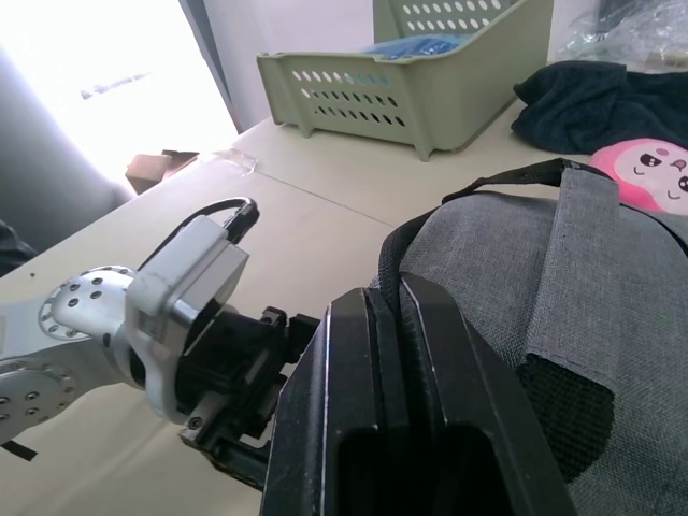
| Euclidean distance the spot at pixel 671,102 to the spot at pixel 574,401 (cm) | 43.2 |
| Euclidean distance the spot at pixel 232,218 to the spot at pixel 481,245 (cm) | 11.0 |
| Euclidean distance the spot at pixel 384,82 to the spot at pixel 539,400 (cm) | 43.3 |
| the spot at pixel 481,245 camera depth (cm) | 12.1 |
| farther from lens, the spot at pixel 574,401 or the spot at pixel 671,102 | spot at pixel 671,102 |
